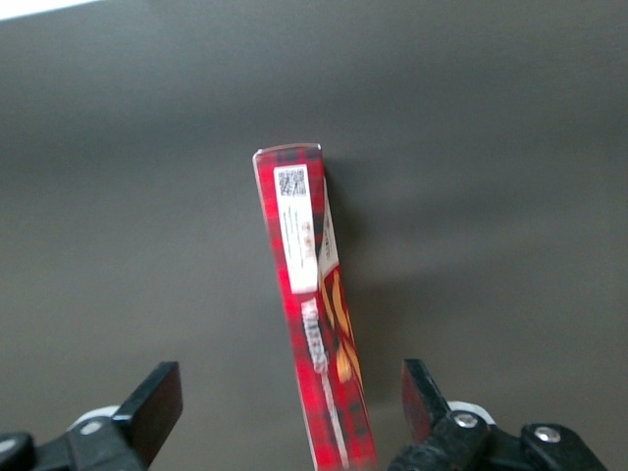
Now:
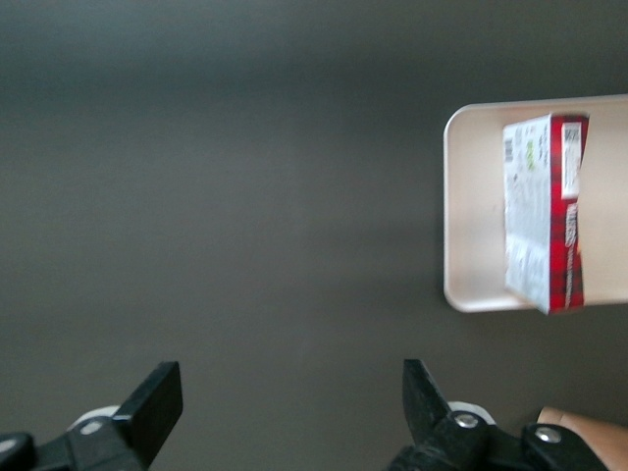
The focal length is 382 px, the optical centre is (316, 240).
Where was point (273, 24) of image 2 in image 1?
[365, 16]
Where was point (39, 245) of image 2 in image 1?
[65, 376]
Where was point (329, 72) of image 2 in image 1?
[455, 73]
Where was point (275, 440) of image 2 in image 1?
out of view
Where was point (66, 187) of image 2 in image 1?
[93, 291]
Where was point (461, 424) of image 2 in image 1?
on the gripper
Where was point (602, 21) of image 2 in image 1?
out of view
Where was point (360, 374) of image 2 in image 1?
out of view
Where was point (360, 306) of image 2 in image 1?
[534, 407]
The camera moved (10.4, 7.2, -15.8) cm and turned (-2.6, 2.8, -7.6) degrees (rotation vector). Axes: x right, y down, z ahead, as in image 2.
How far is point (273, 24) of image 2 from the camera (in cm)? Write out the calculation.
Same point in image 1: (365, 16)
Lens distortion: small
With the camera's turn undone = (365, 16) rotated by (2.6, -2.8, 7.6) degrees = (378, 1)
Shift in x = 378 - 273 = 105 px
Pixels from centre = 378 - 316 = 62 px
Depth = (focal length * move right - pixels from centre * move ahead) / shift = (382 * 10.4 - 62 * (-15.8)) / 105 = (3972.8 - (-979.6)) / 105 = 4952.4 / 105 = 47.2 cm
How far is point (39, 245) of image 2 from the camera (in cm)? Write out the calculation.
Same point in image 1: (65, 376)
Lens distortion: small
With the camera's turn undone = (65, 376) rotated by (2.6, -2.8, 7.6) degrees = (26, 325)
Shift in y = 325 - 245 = 80 px
Pixels from centre = 325 - 240 = 85 px
Depth = (focal length * move down - pixels from centre * move ahead) / shift = (382 * 7.2 - 85 * (-15.8)) / 80 = (2750.4 - (-1343)) / 80 = 4093.4 / 80 = 51.2 cm
